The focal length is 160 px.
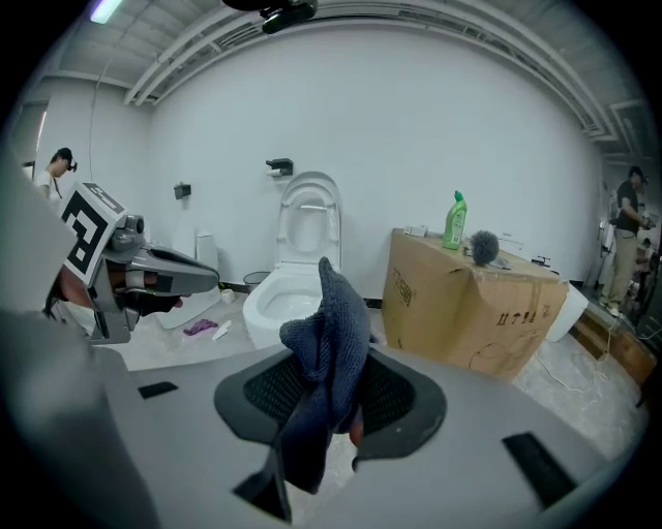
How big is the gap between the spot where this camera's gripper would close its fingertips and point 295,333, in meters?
0.03

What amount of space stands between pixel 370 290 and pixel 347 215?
60.0 centimetres

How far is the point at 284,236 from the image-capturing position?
0.83 meters

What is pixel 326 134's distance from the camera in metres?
0.86

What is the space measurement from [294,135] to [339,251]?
89.0 cm

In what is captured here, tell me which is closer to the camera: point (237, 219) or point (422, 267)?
point (422, 267)

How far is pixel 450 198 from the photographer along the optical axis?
2.889ft

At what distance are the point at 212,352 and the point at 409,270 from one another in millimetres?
1162

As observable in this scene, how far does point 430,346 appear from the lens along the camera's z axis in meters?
0.40

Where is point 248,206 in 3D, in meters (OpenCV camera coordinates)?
(-0.660, -0.480, 1.103)

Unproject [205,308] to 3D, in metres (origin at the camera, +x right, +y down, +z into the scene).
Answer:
(-1.070, 0.351, 1.082)

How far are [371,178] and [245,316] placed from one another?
1.03m

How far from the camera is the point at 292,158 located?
94.4 cm

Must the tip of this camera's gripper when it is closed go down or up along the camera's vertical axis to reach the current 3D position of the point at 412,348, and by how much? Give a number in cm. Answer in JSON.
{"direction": "down", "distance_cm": 26.0}

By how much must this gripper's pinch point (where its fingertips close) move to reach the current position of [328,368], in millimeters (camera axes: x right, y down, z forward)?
(5, 3, -29)

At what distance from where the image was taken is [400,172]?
88.1cm

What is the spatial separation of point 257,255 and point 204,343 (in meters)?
0.77

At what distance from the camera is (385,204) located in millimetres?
967

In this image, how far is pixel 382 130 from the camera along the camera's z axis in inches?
31.60

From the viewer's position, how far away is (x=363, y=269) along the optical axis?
1143mm

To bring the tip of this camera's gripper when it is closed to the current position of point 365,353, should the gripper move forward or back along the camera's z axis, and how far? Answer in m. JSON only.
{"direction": "back", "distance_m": 0.031}

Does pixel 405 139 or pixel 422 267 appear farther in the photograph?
pixel 405 139

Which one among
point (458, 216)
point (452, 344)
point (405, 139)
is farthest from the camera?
point (405, 139)

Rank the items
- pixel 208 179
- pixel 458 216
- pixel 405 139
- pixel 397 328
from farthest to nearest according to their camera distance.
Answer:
pixel 208 179
pixel 405 139
pixel 397 328
pixel 458 216

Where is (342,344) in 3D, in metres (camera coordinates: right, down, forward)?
(0.005, 0.039, 0.074)

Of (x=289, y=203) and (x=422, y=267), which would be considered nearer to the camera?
(x=422, y=267)

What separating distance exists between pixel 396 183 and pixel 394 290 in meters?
0.69
